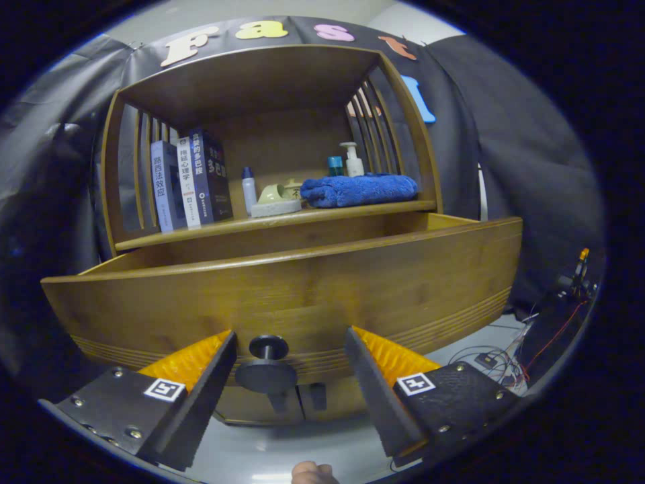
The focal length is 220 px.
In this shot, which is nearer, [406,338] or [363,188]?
[406,338]

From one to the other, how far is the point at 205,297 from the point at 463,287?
208mm

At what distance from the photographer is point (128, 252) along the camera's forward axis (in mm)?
250

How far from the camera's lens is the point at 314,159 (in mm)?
609

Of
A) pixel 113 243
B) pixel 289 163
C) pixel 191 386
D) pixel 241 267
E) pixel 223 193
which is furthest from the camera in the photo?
pixel 289 163

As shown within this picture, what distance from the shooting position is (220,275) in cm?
12.4

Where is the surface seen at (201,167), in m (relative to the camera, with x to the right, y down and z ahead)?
(-0.260, -0.196, 0.410)

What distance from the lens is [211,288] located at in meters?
0.124

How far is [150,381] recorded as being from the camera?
5.0 cm

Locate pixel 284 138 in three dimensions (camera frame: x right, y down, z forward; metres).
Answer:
(-0.101, -0.353, 0.582)

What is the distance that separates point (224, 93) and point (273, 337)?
22.87 inches

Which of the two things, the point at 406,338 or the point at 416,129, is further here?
the point at 416,129

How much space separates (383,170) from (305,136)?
27.6 centimetres

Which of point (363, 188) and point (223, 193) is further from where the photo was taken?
point (223, 193)

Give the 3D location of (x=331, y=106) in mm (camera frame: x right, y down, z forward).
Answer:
(49, -492, 575)

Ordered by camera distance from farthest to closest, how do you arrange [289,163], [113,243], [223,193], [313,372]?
[289,163] > [223,193] > [113,243] > [313,372]

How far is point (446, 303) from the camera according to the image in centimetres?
16.2

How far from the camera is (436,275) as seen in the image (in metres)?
0.154

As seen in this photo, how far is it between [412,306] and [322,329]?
7.2 cm

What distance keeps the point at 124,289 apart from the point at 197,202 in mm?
368

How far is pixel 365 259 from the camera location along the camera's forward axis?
13.9cm

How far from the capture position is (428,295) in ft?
0.511

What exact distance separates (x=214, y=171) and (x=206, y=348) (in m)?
0.493
